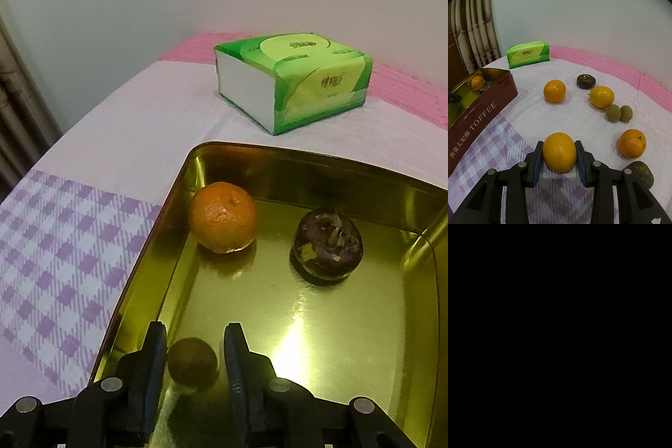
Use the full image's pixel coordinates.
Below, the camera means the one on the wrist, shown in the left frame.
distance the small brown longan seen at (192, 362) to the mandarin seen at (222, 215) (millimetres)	80
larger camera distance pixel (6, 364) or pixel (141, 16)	pixel (141, 16)
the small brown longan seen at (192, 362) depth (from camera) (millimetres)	137
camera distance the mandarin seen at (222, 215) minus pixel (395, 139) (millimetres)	-88
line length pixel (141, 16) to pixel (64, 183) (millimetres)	459
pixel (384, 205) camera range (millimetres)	164
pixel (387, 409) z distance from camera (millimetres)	113
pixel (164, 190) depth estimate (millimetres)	211
